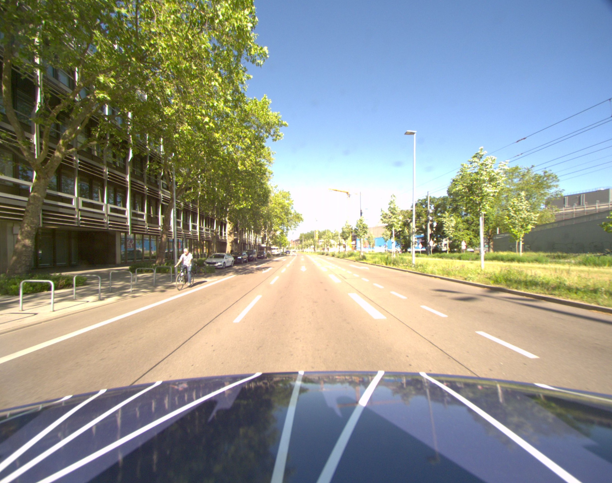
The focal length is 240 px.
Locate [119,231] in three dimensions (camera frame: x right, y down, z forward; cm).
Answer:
(-1604, -86, 2015)

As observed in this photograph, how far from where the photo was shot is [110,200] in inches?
836

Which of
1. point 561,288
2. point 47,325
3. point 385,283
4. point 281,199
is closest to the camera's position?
point 47,325

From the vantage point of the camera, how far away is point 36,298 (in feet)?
27.7

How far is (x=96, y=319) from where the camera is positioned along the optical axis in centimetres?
611

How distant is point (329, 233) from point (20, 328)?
58086 mm

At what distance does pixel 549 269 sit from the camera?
13.2m

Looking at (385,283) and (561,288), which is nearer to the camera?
(561,288)

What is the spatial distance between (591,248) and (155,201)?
56.5 metres

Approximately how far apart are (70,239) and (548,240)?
203 ft

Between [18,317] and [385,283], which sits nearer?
[18,317]

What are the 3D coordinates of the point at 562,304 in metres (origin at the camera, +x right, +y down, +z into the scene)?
(6.46, 1.60, 6.01)

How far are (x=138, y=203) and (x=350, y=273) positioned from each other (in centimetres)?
2359

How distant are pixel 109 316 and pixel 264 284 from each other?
6227 mm

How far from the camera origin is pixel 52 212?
48.2 ft

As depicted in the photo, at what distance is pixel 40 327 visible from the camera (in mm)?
5444

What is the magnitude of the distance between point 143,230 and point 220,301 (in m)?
20.5

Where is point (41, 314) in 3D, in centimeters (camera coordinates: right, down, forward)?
(-751, 208, 650)

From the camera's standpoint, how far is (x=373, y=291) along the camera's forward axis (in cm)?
891

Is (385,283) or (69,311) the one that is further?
(385,283)

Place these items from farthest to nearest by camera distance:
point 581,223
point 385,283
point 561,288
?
point 581,223 → point 385,283 → point 561,288

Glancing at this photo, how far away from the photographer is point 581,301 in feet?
19.5

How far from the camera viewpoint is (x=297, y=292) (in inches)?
354
